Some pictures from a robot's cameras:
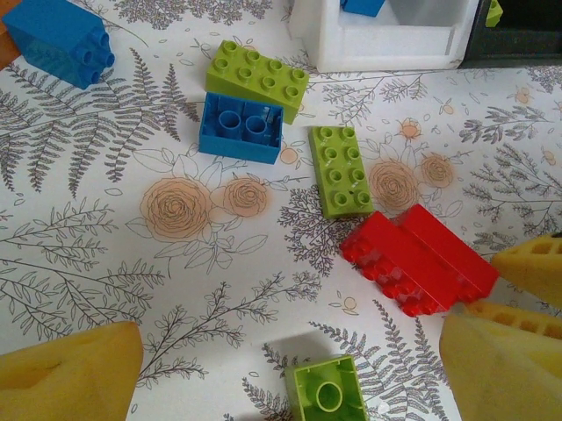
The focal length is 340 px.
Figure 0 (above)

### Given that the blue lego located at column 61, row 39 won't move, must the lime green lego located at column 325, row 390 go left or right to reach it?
left

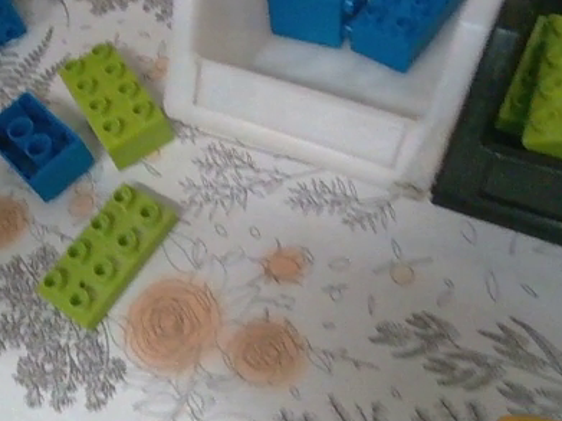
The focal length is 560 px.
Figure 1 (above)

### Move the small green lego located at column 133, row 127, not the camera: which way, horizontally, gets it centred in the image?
right

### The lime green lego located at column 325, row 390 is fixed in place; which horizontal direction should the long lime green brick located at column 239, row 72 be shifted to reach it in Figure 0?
right

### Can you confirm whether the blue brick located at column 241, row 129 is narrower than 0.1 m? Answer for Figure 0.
Yes

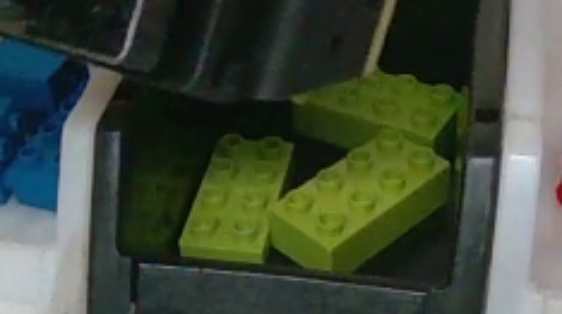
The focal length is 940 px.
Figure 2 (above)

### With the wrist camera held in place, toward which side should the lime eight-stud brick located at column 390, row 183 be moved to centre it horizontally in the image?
left

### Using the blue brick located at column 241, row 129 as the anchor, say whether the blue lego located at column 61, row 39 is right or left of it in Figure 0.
left

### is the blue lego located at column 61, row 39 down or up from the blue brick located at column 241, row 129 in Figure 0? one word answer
up

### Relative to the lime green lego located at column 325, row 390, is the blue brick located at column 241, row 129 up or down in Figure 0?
up

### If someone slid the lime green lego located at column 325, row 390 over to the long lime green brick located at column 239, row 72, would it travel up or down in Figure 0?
up

